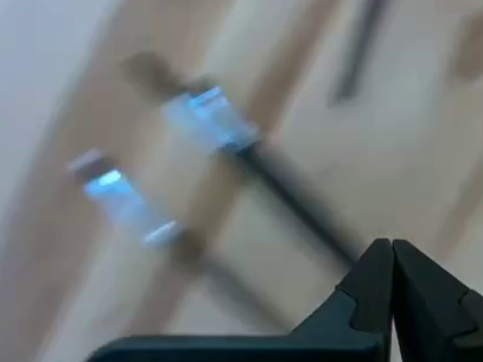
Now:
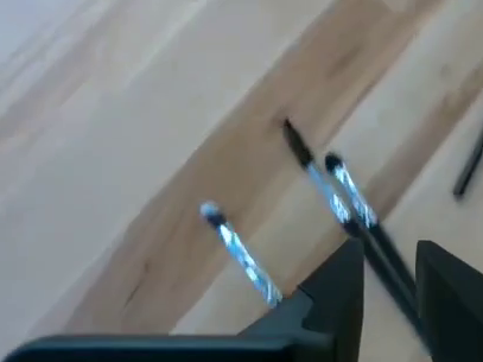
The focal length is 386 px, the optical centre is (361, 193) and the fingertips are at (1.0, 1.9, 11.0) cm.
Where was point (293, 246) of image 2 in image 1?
[181, 178]
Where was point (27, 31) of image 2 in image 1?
out of view
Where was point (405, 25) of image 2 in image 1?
out of view
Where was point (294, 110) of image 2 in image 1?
[152, 39]
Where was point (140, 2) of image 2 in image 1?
out of view
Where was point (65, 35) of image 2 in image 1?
out of view
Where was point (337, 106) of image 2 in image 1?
[198, 22]
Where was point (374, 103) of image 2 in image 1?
[237, 10]
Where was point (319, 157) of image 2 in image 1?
[190, 82]
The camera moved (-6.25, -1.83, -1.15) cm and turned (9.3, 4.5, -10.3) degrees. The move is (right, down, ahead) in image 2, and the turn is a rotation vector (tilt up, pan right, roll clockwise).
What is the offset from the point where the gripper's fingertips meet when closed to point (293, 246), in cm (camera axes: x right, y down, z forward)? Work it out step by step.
Same point in image 1: (181, 178)
Lens distortion: small
With the camera's turn undone = (181, 178) rotated by (-9.3, -4.5, 10.3) degrees = (143, 205)
Parallax in x = 143 - 293 = -150 px
Pixels from centre = 143 - 361 = -218 px
Depth = (focal length * move right - pixels from centre * move ahead) / parallax = (386 * (-6.25) - (-218) * (-1.15)) / (-150) = (-2412.5 - 250.7) / (-150) = -2663.2 / (-150) = 17.8 cm
Right of the camera = (x - centre x) * depth / focal length = (293 - 361) * 17.8 / 386 = -3.1 cm
Down from the camera = (y - centre y) * depth / focal length = (246 - 193) * 17.8 / 386 = 2.4 cm
Offset = (right, down, depth) - fingertips = (-3.1, 2.4, 17.8) - (1.0, 1.9, 11.0) = (-4.1, 0.5, 6.8) cm
Between the fingers? no
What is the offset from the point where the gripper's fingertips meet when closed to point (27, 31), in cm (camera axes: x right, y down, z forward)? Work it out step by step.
Same point in image 1: out of view, so can't triangulate
Depth by eye ~ 16.8 cm
Right of the camera ~ -14.7 cm
Down from the camera ~ -7.1 cm
Offset = (right, down, depth) - fingertips = (-14.7, -7.1, 16.8) - (1.0, 1.9, 11.0) = (-15.7, -9.0, 5.8) cm
Between the fingers? no
